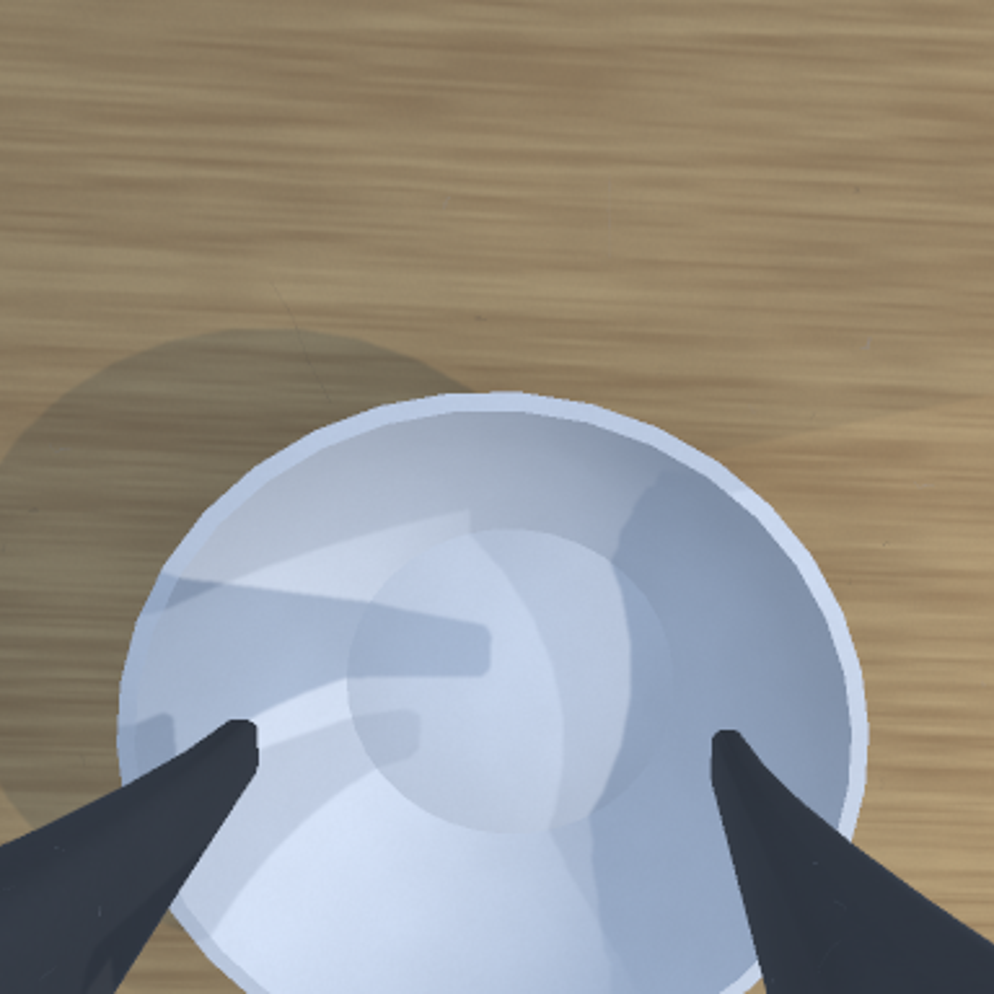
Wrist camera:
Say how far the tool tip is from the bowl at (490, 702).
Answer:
about 1.5 inches
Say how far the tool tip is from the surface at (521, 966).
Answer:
about 2.4 inches
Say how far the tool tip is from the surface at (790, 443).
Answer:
about 3.4 inches
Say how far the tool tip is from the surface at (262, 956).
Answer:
about 2.5 inches
